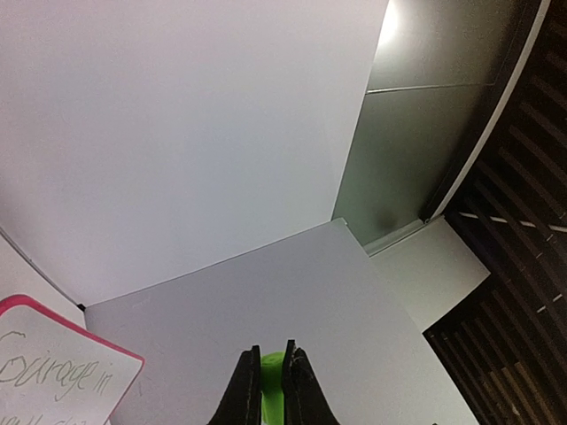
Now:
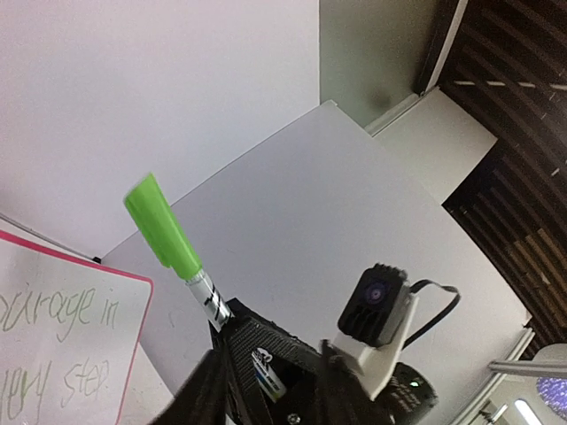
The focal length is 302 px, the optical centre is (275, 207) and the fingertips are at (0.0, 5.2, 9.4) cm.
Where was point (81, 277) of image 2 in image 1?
[91, 351]
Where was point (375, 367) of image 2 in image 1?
out of view
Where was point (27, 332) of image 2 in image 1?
[33, 390]
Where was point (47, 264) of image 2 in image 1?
[68, 337]
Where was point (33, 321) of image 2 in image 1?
[41, 382]
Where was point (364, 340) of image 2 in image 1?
out of view
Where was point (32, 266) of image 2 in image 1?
[56, 337]
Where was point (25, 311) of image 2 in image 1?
[38, 372]
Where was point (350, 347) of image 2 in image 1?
out of view
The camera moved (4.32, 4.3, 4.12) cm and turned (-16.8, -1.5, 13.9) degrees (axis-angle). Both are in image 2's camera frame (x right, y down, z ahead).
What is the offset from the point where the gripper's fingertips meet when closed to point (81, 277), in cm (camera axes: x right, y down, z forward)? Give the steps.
Match in image 1: (91, 351)
Lens distortion: too large to triangulate
Estimated depth ≈ 26.0 cm
Right of the camera ≈ -20.0 cm
Down from the camera ≈ 7.2 cm
Offset = (right, down, depth) - fingertips = (-20.0, 7.2, 26.0) - (0.0, 5.2, 9.4) = (-20.0, 2.0, 16.6) cm
Is that point where the fingertips would close? no
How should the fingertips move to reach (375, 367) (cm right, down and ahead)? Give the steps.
Match in image 1: out of view, so can't triangulate
Estimated depth ≈ 16.6 cm
Right of the camera ≈ 6.3 cm
Down from the camera ≈ 10.2 cm
Offset = (right, down, depth) - fingertips = (6.3, 10.2, 16.6) - (0.0, 5.2, 9.4) = (6.3, 5.0, 7.2) cm
Is that point where the fingertips would close? no
